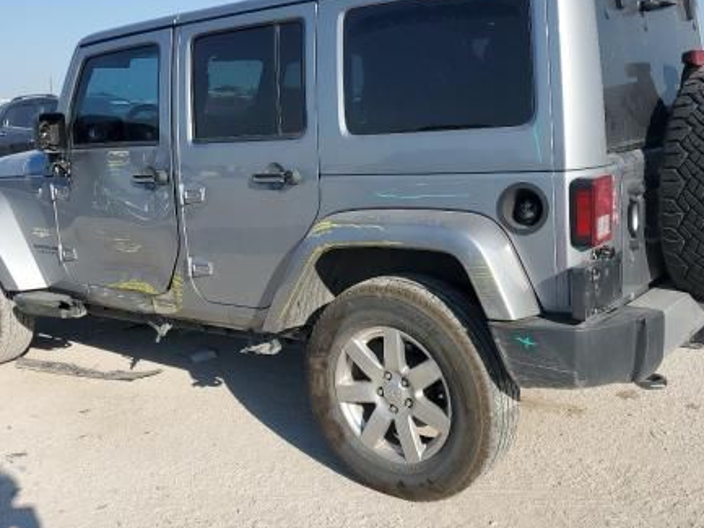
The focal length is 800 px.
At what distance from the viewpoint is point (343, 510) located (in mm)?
3389

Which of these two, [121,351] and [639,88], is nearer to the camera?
[639,88]

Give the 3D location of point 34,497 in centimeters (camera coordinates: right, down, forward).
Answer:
(-144, 106, 362)

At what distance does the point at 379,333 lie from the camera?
132 inches

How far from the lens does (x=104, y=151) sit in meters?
4.37

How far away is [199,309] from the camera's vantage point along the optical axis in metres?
4.13

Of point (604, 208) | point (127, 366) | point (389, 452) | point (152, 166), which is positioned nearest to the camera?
point (604, 208)

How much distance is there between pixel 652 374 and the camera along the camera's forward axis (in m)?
3.48

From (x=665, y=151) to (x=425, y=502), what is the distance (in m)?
1.73

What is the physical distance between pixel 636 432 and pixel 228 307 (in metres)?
2.10

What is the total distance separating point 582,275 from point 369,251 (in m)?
0.99

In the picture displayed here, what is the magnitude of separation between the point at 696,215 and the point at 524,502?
53.5 inches

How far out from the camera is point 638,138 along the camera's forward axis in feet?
11.1

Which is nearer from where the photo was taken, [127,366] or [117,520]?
[117,520]

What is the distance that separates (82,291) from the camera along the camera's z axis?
4.74 metres

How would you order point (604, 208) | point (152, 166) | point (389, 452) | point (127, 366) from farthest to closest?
point (127, 366) > point (152, 166) > point (389, 452) > point (604, 208)

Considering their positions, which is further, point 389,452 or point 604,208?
point 389,452

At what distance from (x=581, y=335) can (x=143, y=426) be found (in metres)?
2.54

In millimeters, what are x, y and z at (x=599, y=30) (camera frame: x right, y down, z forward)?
(940, -891, 3078)

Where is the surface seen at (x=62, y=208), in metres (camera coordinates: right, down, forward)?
(-1.70, -0.33, 4.70)

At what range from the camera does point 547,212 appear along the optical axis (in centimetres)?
289

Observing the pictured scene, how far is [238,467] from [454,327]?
140 centimetres

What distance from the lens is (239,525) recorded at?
333cm
